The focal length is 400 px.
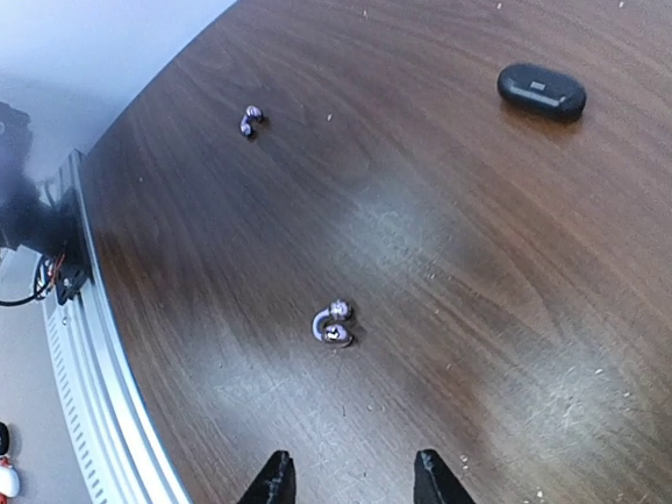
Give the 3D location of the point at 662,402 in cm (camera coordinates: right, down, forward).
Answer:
(18.0, 8.2, 15.4)

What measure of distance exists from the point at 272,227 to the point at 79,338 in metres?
0.271

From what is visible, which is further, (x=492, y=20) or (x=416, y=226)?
(x=492, y=20)

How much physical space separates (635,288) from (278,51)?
41.1 cm

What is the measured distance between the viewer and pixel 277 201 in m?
0.317

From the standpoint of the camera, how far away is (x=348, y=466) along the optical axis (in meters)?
0.217

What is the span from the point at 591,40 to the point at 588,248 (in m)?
0.196

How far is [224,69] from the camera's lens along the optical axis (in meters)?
0.443

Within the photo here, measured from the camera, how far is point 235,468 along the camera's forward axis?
0.804 feet

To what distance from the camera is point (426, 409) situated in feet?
0.696

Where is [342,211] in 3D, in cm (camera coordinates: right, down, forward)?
(0.5, -3.0, 28.7)

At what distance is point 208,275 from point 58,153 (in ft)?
1.628

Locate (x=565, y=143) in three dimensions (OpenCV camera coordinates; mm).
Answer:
(158, -76, 234)

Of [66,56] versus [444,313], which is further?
[66,56]

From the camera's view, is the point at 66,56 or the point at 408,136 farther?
the point at 66,56

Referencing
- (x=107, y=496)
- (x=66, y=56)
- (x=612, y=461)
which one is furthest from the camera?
(x=66, y=56)

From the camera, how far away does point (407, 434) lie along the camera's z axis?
0.210 metres

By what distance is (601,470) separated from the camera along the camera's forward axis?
15.6 centimetres

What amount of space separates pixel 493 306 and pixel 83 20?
2.152 ft

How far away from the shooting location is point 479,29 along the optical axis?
0.303 metres

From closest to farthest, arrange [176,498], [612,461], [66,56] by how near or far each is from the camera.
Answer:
[612,461] → [176,498] → [66,56]

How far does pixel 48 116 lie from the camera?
0.512 m

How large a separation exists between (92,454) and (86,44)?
56.9 centimetres
